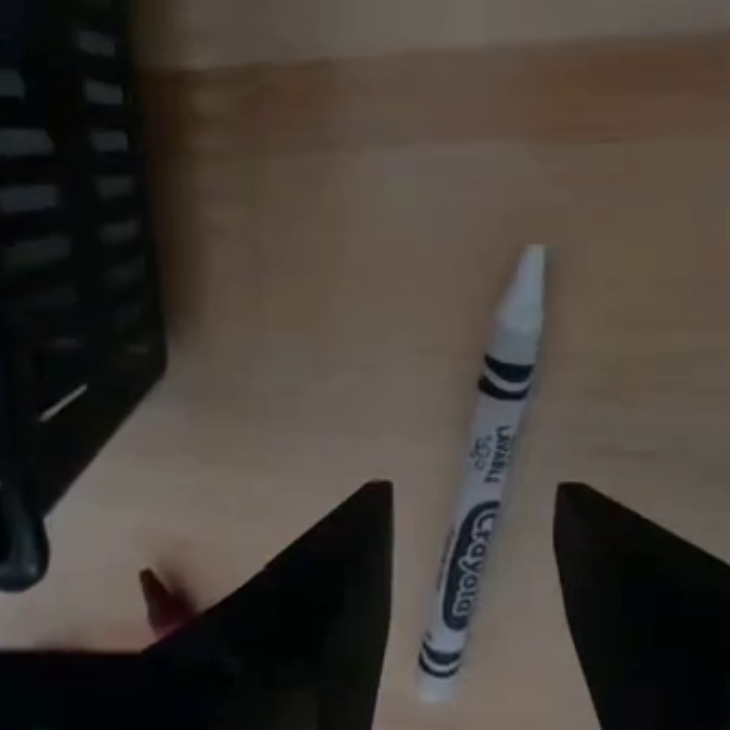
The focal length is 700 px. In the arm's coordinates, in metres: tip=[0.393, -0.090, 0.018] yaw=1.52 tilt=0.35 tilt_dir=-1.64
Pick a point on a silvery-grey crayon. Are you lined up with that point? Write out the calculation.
Silvery-grey crayon: at (484, 487)
Going straight down, the gripper lands at: (506, 476)
Error right in the picture ≈ -0.004 m
Error up in the picture ≈ -0.002 m
Picture right, in the arm's axes = (cos(yaw), sin(yaw)) = (cos(1.52), sin(1.52)) = (0.051, 0.999)
Picture up, in the arm's axes = (-sin(yaw), cos(yaw)) = (-0.999, 0.051)
Move = error right × picture right + error up × picture up = -0.004 × (0.051, 0.999) + (-0.002) × (-0.999, 0.051) = (0.002, -0.004) m
Target = tip + move = (0.393, -0.090) + (0.002, -0.004) = (0.395, -0.094) m
Length of the move = √(0.002² + (-0.004)²) = 0.004 m
Lined up (within 0.02 m)? 0.004 < 0.02, so yes
